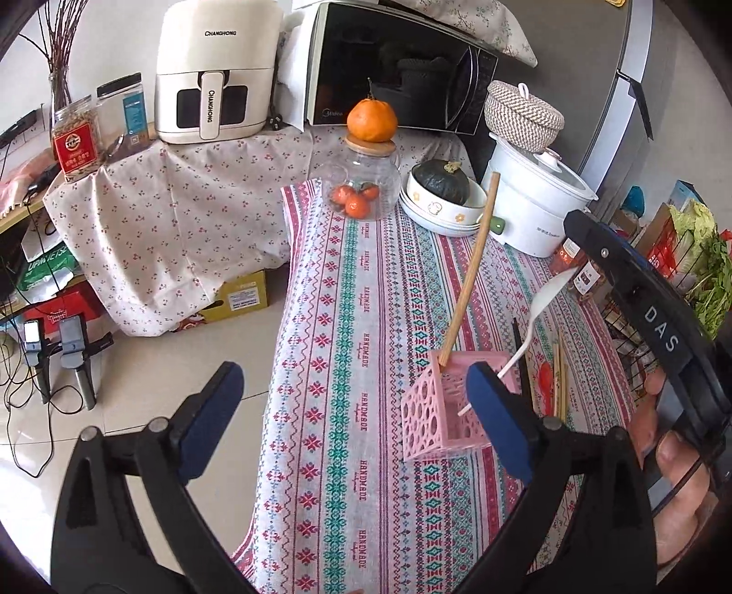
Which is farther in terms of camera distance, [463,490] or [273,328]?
[273,328]

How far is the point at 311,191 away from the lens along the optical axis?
0.540 metres

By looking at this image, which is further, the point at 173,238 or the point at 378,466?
the point at 173,238

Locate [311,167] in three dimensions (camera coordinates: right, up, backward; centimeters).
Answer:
(-8.7, 25.0, -54.2)

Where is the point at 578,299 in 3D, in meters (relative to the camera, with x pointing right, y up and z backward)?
(0.446, -0.025, -0.425)

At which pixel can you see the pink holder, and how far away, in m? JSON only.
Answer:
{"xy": [439, 411], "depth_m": 0.171}

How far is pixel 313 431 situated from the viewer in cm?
23.6

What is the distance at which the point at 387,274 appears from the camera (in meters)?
0.386

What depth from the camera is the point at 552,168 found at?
1.303 ft

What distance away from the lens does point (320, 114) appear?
42.3 centimetres

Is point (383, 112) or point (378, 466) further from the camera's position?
point (383, 112)

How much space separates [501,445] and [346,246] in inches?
14.18

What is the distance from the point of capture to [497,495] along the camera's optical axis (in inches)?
7.99

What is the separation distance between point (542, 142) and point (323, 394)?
56.1cm

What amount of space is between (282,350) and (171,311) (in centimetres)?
34.4

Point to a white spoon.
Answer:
(546, 293)

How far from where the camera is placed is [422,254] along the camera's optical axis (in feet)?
1.408

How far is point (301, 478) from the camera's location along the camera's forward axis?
8.02 inches

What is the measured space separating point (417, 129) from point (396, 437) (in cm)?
62.9
